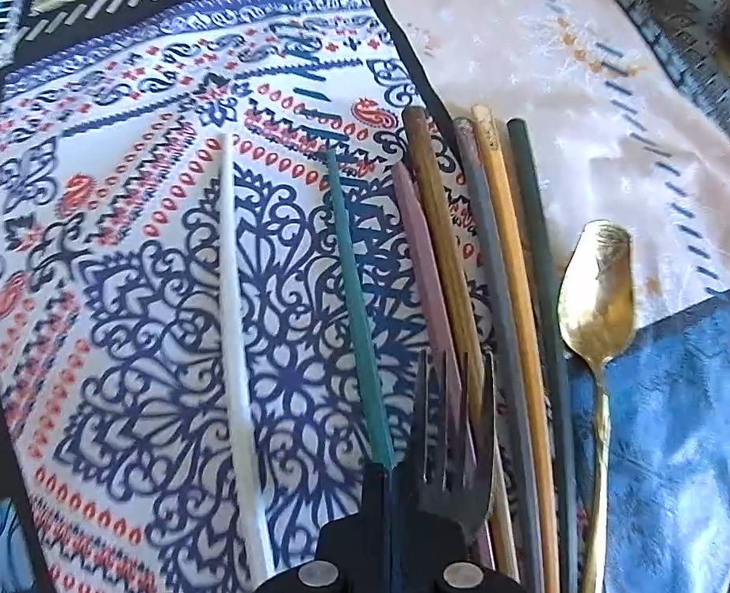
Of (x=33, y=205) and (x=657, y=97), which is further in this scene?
(x=657, y=97)

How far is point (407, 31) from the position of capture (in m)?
0.186

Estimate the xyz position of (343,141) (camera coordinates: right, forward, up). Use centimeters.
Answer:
(-0.8, 16.2, 5.4)

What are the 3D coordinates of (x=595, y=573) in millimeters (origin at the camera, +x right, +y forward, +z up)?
(74, 125, -88)

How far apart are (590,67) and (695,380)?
0.494 feet

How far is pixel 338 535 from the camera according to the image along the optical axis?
88mm

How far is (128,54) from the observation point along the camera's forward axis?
16.0 cm

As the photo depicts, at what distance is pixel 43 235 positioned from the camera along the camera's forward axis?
0.135 metres

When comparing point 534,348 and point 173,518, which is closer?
point 173,518

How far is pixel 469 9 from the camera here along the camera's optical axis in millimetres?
197

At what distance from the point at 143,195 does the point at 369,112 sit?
0.273 feet

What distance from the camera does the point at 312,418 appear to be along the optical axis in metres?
0.132

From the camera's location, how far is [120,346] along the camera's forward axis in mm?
129

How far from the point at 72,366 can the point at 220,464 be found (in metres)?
0.054

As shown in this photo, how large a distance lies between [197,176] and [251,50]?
0.060 m

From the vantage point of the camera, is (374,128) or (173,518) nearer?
(173,518)

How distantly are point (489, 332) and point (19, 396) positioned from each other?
0.147m

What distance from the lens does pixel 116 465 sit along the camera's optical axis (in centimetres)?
11.8

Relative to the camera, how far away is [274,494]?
0.123 metres

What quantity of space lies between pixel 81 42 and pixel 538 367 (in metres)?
0.221

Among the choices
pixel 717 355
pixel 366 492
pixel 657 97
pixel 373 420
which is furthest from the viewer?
pixel 657 97

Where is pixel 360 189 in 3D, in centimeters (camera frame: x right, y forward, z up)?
(-0.2, 15.6, 3.5)

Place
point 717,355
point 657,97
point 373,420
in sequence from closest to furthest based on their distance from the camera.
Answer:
point 373,420, point 717,355, point 657,97
